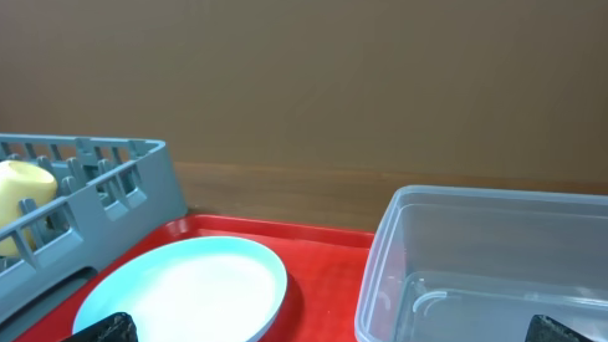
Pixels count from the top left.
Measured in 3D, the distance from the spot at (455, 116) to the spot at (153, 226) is 42.7 cm.
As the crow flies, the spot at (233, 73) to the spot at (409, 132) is 29.5 cm.
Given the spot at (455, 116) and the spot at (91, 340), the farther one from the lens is the spot at (455, 116).
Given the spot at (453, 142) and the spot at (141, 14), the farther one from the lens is the spot at (141, 14).
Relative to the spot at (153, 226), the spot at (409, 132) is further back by 10.9 cm.
